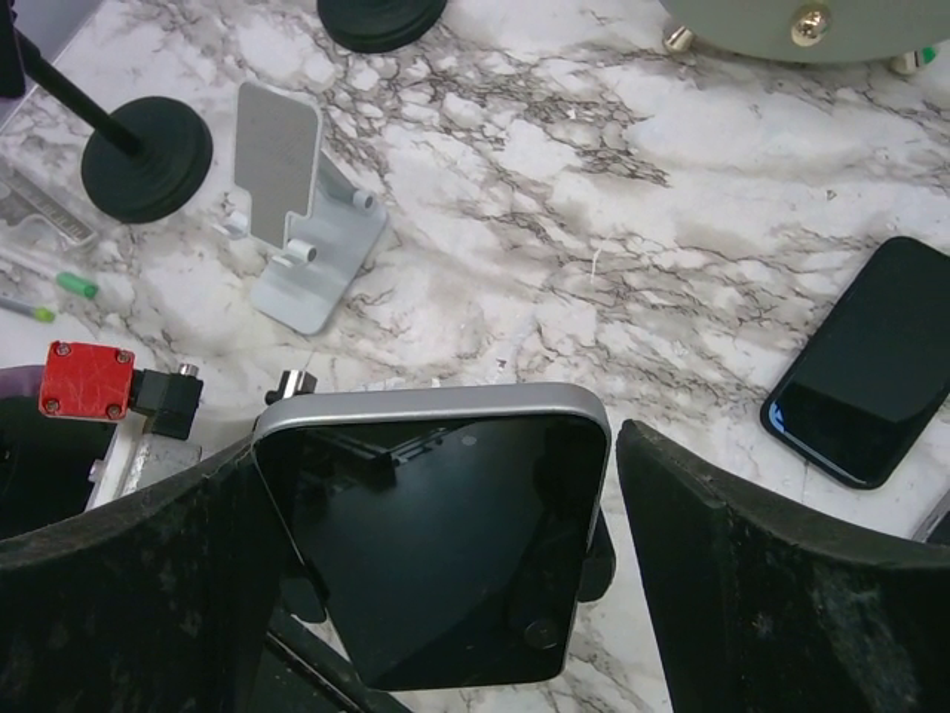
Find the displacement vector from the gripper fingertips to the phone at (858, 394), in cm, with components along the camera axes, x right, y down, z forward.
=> [22.8, 0.0, 18.9]
